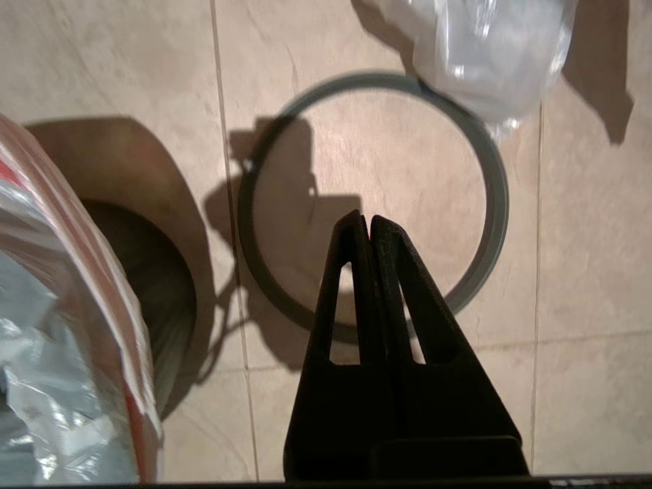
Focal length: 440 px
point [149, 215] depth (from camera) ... 15.8 in.
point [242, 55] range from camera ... 15.2 in.
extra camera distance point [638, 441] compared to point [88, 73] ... 4.0 in.
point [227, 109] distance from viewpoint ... 15.4 in.
